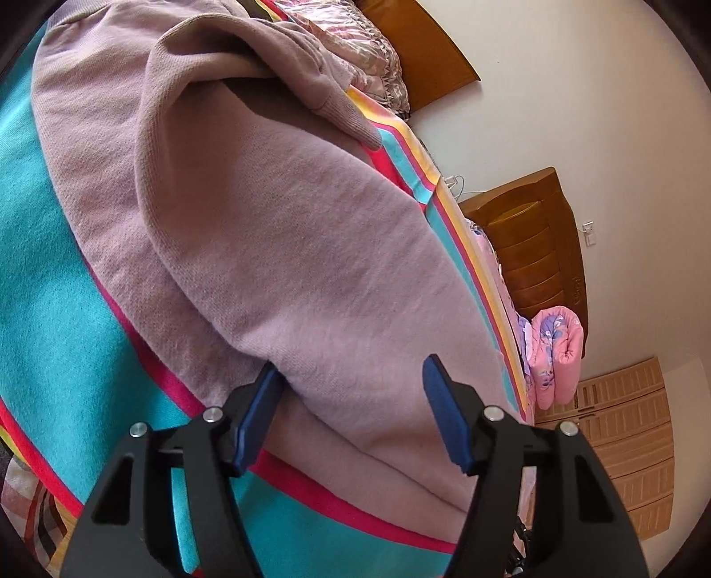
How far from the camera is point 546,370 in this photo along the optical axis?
1353 mm

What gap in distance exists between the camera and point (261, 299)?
0.107 metres

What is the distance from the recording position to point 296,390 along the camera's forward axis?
0.365 feet

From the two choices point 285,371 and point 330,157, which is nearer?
point 285,371

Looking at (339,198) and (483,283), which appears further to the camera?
(483,283)

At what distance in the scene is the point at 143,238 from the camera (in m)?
0.082

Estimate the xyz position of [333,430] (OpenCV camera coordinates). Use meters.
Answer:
(-0.010, 0.068, 0.124)

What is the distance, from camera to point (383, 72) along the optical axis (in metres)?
0.950

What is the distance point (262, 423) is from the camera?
80 mm

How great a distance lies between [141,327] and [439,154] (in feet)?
5.452

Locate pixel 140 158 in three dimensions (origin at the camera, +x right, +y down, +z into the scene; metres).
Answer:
(-0.078, -0.049, 0.069)

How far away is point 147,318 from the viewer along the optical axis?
8.0cm

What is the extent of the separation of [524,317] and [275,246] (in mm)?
2043

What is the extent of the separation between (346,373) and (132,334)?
0.292 feet

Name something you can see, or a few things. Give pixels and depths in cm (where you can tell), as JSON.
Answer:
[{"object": "rolled pink quilt", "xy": [558, 351], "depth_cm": 131.5}, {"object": "striped blanket", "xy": [53, 311]}]

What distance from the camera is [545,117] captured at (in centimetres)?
100.7

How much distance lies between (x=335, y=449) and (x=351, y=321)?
6.6cm

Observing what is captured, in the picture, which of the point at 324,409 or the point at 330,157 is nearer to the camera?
the point at 324,409
